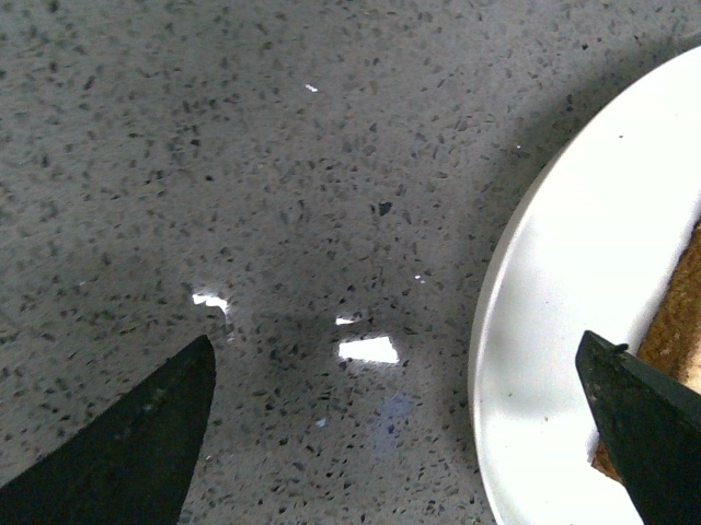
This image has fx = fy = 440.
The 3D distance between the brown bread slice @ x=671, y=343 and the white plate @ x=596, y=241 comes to 38mm.
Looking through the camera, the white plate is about 130mm away.
